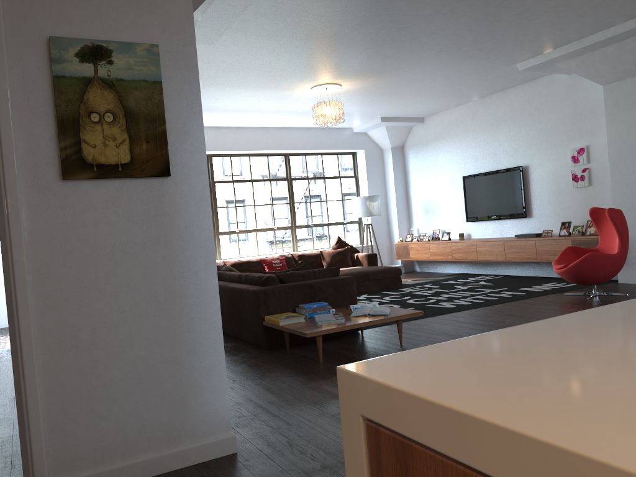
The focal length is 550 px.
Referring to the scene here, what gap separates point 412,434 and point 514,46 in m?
6.86

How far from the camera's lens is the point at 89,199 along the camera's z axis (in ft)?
7.81

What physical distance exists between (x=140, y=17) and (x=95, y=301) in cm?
129

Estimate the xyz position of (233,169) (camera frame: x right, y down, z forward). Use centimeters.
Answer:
(-157, -129, 1023)

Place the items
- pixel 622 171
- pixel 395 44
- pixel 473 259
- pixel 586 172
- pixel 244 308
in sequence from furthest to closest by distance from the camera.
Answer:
pixel 473 259 → pixel 586 172 → pixel 622 171 → pixel 395 44 → pixel 244 308

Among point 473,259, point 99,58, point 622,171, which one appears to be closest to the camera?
point 99,58

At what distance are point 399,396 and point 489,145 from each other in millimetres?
9236

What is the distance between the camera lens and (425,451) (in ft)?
1.82

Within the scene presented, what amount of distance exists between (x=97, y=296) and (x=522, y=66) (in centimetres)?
661

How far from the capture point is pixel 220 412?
2631 millimetres

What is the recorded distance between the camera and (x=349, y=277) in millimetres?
5332

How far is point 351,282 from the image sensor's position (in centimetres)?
532

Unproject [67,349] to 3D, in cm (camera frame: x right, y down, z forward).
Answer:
(-106, 47, 233)

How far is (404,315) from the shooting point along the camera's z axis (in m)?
4.53

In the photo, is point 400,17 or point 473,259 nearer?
point 400,17

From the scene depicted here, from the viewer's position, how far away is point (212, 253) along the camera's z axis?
8.65 feet

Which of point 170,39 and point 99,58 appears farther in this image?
point 170,39

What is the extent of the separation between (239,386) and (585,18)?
511 centimetres

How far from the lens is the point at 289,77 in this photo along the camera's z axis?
703 cm

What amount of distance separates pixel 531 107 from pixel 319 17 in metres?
4.63

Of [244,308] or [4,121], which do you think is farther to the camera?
[244,308]

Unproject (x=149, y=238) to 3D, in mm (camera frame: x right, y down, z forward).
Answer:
(-762, 1, 2497)

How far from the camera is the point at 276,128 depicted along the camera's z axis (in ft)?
33.6
